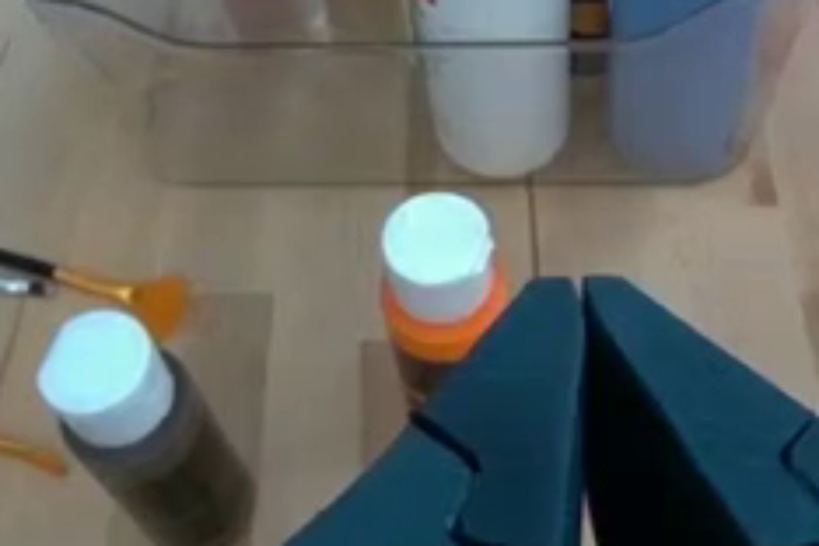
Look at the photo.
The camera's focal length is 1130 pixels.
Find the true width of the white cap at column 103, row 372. It measures about 1.2 inches.
